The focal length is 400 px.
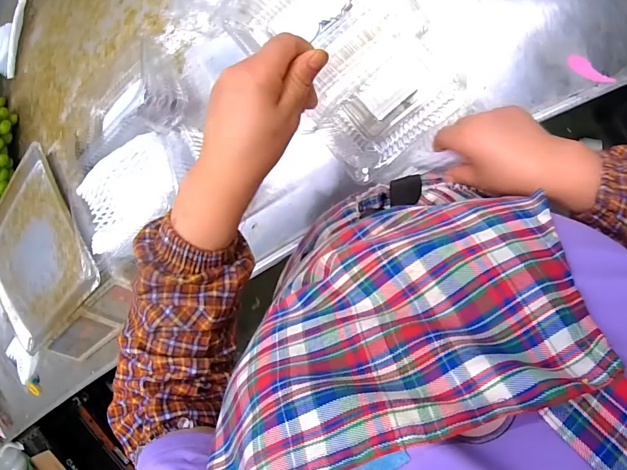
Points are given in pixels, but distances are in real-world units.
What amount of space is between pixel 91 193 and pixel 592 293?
524 millimetres

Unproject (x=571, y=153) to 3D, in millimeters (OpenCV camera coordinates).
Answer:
(202, -72, 269)

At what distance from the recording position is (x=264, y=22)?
1.513ft

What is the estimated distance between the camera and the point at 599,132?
91.4 cm

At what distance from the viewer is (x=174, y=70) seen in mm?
500

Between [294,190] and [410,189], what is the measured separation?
178 millimetres

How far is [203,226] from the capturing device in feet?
0.88

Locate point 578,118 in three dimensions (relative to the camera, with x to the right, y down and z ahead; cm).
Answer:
(75.3, -37.1, 95.1)

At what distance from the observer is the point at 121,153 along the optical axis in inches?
17.17

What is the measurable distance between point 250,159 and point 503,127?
0.682ft

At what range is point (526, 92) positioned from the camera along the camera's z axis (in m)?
0.40

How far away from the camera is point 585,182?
10.30 inches

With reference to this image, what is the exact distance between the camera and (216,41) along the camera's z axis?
502 mm

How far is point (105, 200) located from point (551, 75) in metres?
0.56

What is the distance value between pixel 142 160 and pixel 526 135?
0.41 meters

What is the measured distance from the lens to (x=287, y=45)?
0.26 meters

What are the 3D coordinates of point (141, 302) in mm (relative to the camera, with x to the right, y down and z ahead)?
(-136, 49, 291)
